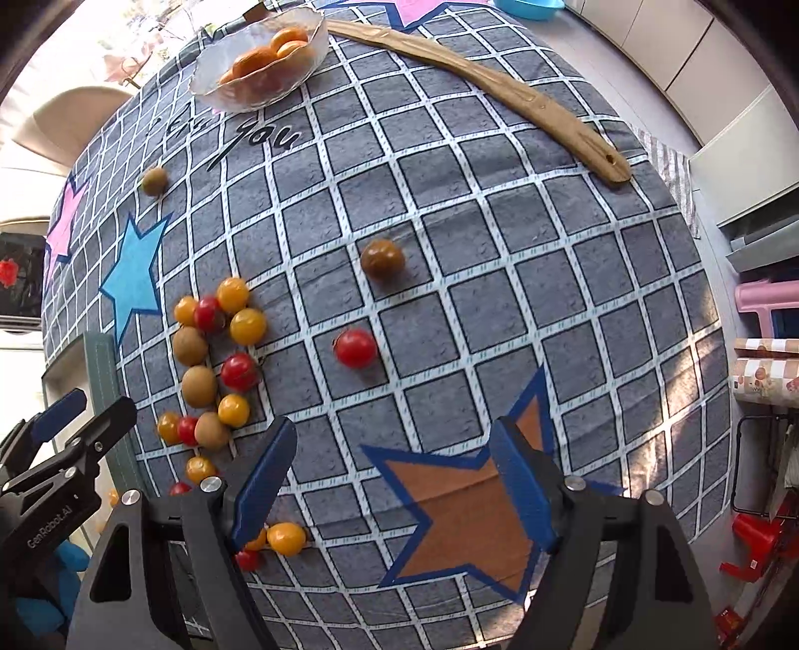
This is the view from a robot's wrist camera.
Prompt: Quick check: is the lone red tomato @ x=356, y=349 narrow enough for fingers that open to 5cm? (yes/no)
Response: yes

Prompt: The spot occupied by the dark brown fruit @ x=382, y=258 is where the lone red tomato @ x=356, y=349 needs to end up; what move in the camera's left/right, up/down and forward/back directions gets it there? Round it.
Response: right by 1cm / up by 4cm / back by 0cm

